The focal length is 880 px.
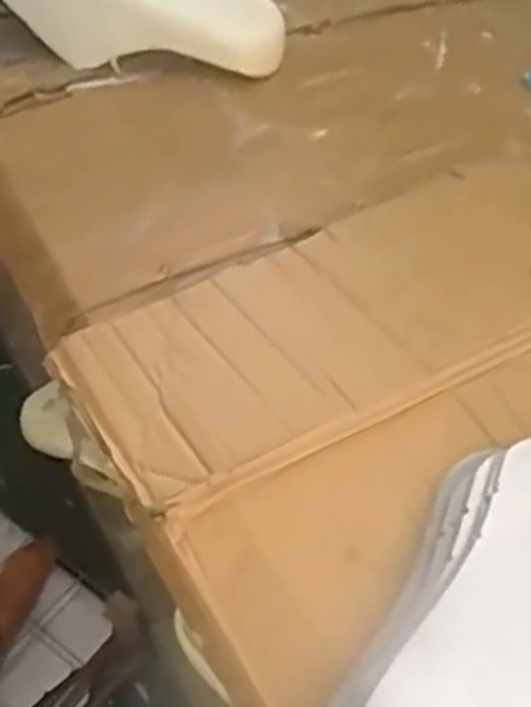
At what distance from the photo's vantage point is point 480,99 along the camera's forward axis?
115.7 cm

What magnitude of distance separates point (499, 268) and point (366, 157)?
26.7 cm

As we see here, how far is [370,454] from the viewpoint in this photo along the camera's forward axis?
2.399ft

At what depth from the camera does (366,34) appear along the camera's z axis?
4.112 feet

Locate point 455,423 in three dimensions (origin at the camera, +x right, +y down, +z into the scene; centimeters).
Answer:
(16.0, 6.1, 75.9)

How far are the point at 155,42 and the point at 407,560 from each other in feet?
2.59

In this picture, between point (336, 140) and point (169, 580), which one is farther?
point (336, 140)

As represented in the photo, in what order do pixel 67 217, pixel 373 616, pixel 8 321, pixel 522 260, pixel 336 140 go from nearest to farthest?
pixel 373 616 < pixel 522 260 < pixel 67 217 < pixel 336 140 < pixel 8 321

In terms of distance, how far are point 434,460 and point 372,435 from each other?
0.178 feet

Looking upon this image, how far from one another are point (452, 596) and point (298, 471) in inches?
6.37

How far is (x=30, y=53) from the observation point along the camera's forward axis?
116.4 cm

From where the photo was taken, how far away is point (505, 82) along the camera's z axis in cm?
118.7

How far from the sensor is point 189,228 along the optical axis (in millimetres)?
968

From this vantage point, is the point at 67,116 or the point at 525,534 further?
the point at 67,116

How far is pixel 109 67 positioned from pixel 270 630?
2.606 feet

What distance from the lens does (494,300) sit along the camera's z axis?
0.84 m

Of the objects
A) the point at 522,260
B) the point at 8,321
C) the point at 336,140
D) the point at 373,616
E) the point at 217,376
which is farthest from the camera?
the point at 8,321

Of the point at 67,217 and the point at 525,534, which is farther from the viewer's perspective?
the point at 67,217

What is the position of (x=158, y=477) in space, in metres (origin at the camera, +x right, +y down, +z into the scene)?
(-0.088, 0.103, 0.716)

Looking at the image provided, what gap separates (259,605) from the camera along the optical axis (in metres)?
0.66

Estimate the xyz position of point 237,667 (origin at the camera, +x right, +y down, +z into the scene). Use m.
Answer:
(-0.021, 0.238, 0.648)

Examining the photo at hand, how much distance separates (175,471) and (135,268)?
0.27m

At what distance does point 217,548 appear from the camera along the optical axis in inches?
26.71
